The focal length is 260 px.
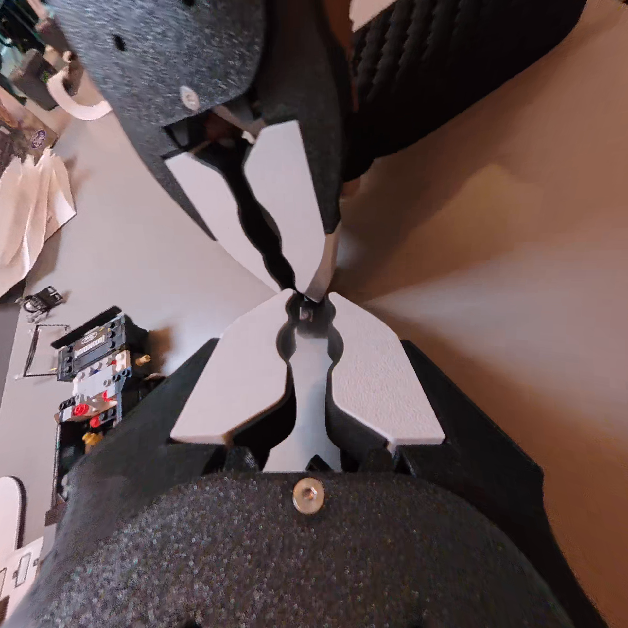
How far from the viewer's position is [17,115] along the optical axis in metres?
0.373

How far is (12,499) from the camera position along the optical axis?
19.8 cm

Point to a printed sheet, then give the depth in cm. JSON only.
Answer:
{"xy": [17, 570], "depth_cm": 17.0}

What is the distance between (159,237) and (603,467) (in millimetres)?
327

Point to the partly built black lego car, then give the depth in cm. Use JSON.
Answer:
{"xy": [92, 367], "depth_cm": 18.7}

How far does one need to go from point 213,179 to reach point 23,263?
34.0 cm

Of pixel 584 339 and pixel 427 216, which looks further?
pixel 427 216

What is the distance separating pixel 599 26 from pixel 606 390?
22.8 centimetres

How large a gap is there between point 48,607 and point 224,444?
0.032 metres

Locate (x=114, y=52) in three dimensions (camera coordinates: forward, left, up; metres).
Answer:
(0.082, 0.062, 0.081)

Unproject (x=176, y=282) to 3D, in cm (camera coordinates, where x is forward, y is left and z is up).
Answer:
(22.2, 11.6, 2.7)

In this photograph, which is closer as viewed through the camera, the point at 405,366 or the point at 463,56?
the point at 405,366

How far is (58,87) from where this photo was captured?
38.3cm

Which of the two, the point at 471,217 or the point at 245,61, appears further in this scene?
the point at 471,217

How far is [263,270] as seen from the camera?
140mm

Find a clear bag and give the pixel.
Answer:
(44, 350)

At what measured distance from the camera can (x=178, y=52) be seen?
0.076m

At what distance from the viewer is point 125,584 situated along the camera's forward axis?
0.039 metres

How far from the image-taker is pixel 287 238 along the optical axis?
0.117m

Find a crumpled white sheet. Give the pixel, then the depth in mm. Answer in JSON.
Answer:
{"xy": [30, 210], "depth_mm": 302}

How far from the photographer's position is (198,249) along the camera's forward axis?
8.92 inches
